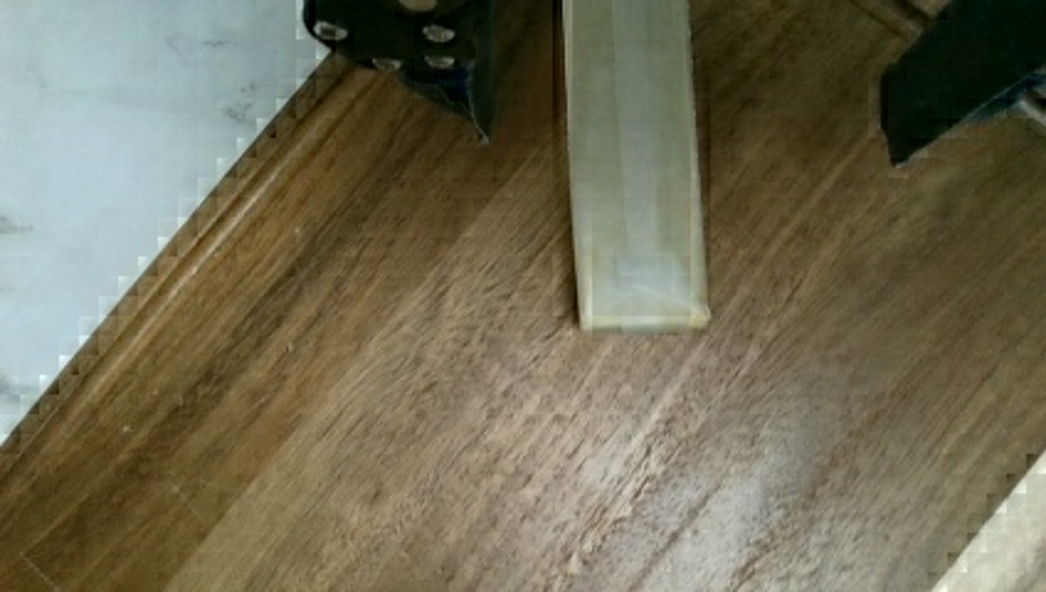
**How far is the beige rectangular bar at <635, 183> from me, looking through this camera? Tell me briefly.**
19.2 centimeters from the camera.

